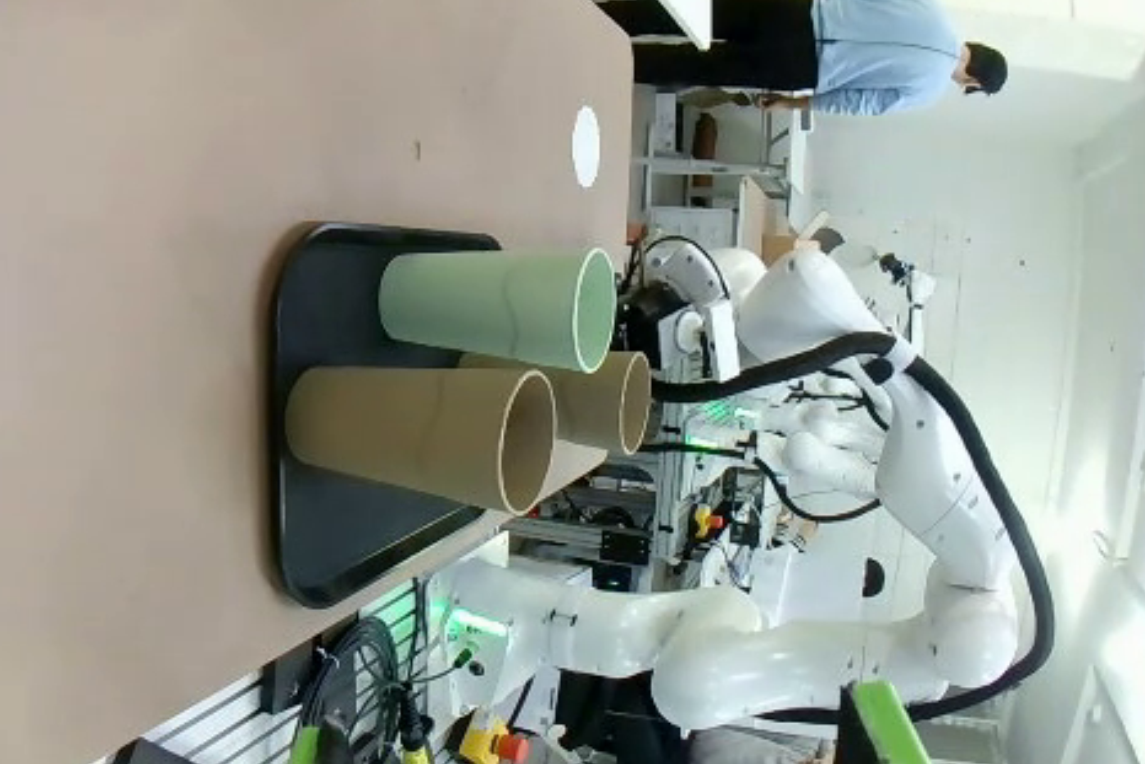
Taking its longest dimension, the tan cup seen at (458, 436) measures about 16.9 cm.
